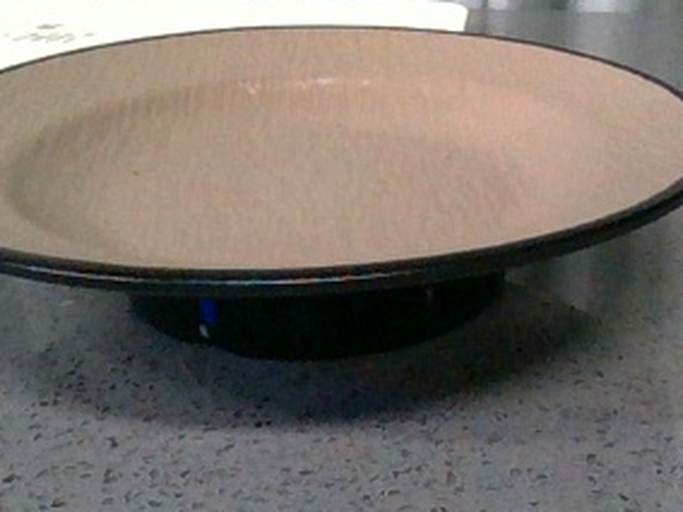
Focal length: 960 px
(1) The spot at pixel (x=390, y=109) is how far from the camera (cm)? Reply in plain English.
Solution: The spot at pixel (x=390, y=109) lies at roughly 34.7 cm from the camera.
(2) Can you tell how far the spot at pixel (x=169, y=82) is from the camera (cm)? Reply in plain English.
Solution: From the look of it, the spot at pixel (x=169, y=82) is 34.3 cm from the camera.
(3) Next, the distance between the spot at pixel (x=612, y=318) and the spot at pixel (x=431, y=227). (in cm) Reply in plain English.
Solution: The distance of the spot at pixel (x=612, y=318) from the spot at pixel (x=431, y=227) is about 5.6 cm.
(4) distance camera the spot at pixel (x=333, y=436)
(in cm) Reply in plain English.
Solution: The estimated depth of the spot at pixel (x=333, y=436) from the camera is 21.5 cm.
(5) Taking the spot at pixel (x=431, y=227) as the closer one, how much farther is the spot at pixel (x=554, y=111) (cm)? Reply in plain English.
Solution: The front-to-back separation from the spot at pixel (x=431, y=227) back to the spot at pixel (x=554, y=111) is 4.2 cm.
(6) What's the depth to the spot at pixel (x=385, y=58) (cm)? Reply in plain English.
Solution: Along the camera's viewing axis, the spot at pixel (x=385, y=58) is 35.9 cm out.
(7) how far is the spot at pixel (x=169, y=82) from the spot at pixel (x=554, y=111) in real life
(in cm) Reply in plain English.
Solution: Taking depth into account, the spot at pixel (x=554, y=111) and the spot at pixel (x=169, y=82) are 13.0 cm apart.
